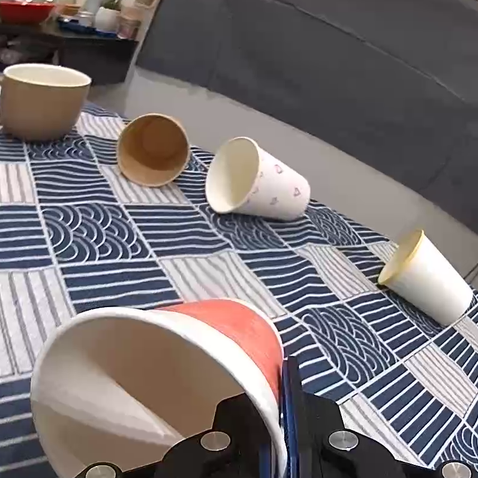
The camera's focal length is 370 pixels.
Question: Given the orange-banded paper cup at (124, 382), is the white cup at (247, 179) left or right of it in the image?
[A] right [B] left
Answer: [A] right

Question: In the frame, is the tan mug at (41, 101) to the right or to the left of the orange-banded paper cup at (124, 382)?
[A] right [B] left
Answer: [B] left

Question: From this view, does the white cup at (247, 179) appear narrower than 0.04 m?
[A] No [B] Yes
Answer: [A] No

Question: For reaching the tan mug, does the orange-banded paper cup at (124, 382) go up or down in the picture?
[A] up [B] down
Answer: [A] up

